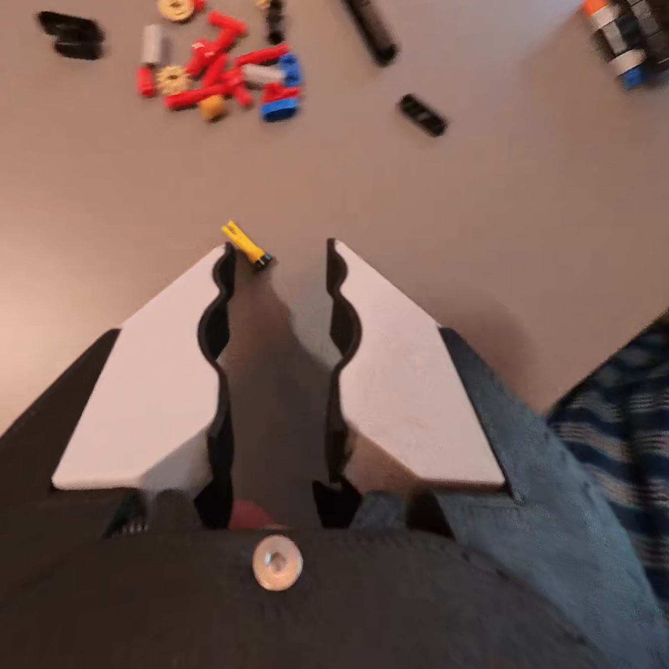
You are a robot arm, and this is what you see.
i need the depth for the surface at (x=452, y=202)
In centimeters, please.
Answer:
17.5 cm
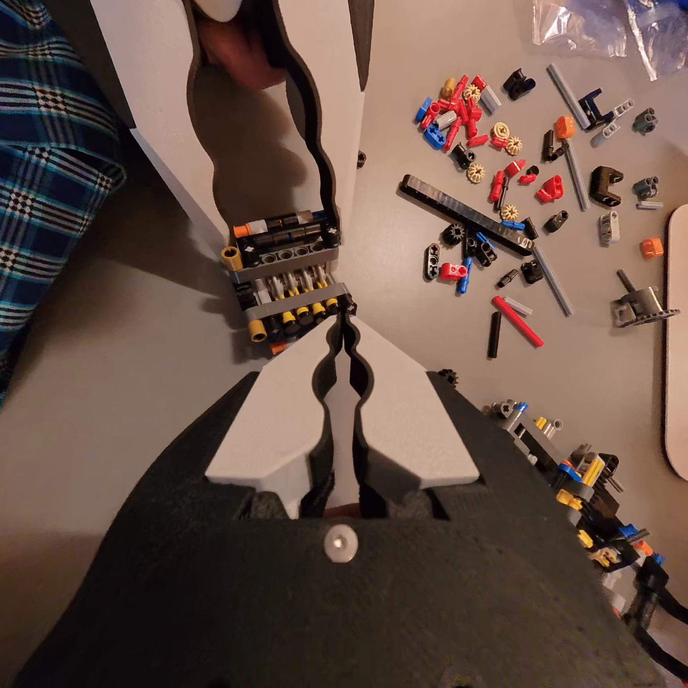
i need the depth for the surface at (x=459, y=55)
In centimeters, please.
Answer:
20.7 cm
